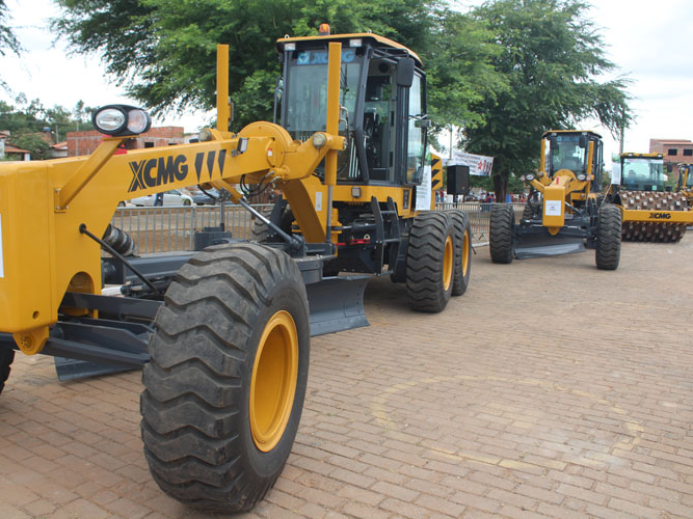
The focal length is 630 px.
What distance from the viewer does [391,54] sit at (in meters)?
7.38

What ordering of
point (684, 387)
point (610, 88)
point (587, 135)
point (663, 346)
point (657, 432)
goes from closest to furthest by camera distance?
1. point (657, 432)
2. point (684, 387)
3. point (663, 346)
4. point (587, 135)
5. point (610, 88)

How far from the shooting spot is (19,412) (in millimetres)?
4453

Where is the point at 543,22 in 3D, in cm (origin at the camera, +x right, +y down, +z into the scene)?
(809, -973, 2606)

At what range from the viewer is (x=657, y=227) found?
782 inches

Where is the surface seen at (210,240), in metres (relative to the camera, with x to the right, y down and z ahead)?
(-1.35, -0.19, 6.21)

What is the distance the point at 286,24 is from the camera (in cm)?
1335

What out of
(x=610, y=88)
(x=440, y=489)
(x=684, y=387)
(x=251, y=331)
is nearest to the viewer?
(x=251, y=331)

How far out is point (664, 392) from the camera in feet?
17.3

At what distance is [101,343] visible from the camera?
3.37 m

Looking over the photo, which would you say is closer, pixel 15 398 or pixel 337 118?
pixel 15 398

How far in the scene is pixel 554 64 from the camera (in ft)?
84.1

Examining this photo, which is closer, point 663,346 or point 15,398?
point 15,398

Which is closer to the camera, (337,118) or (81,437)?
(81,437)

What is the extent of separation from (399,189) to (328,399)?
12.3 ft

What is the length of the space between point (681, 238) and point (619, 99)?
939cm

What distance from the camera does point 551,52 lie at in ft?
87.0

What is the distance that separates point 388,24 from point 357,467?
1361cm

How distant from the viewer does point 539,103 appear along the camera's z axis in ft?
84.1

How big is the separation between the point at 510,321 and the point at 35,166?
619 centimetres

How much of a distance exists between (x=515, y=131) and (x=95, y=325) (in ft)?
80.0

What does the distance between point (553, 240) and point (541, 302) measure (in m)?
6.29

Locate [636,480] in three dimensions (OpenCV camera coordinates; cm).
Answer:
(168, 128, 370)
